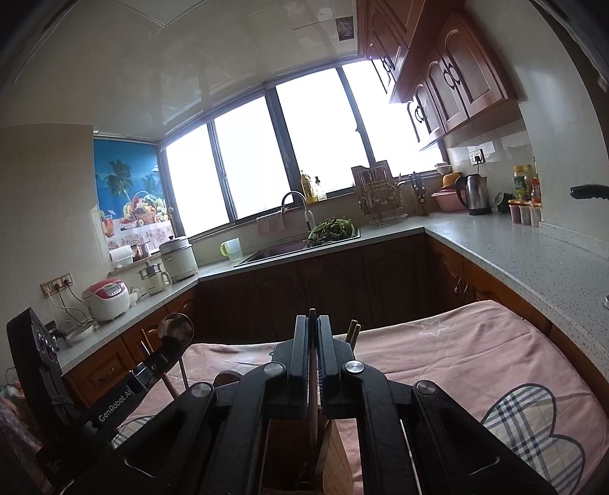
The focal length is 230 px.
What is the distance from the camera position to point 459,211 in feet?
4.101

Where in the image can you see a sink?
(289, 248)

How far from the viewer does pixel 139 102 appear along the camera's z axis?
116.1 centimetres

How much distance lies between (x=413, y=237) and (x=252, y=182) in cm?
150.3

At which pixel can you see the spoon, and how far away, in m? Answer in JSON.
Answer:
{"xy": [176, 329], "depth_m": 0.175}

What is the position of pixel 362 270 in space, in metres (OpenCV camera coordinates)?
(0.280, 0.049, 1.229)

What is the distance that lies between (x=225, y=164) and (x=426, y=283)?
1.976 metres

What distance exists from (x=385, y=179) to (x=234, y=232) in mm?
1287

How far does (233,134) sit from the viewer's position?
1.917 metres

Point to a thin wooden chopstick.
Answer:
(312,316)

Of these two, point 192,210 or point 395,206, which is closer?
point 395,206

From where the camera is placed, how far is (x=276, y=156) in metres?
1.907

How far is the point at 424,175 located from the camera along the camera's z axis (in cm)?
153.3

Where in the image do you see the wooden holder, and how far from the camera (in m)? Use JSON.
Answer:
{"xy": [335, 453], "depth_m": 0.132}

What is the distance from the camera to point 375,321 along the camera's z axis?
4.252 feet

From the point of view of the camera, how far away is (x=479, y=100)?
54.8 cm

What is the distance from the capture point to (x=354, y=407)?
6.7 cm

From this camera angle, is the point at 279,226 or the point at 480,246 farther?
the point at 279,226

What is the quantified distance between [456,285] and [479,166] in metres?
0.958

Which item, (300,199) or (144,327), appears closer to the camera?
(144,327)

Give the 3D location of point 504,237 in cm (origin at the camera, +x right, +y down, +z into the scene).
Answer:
(65.9, -7.9, 58.6)
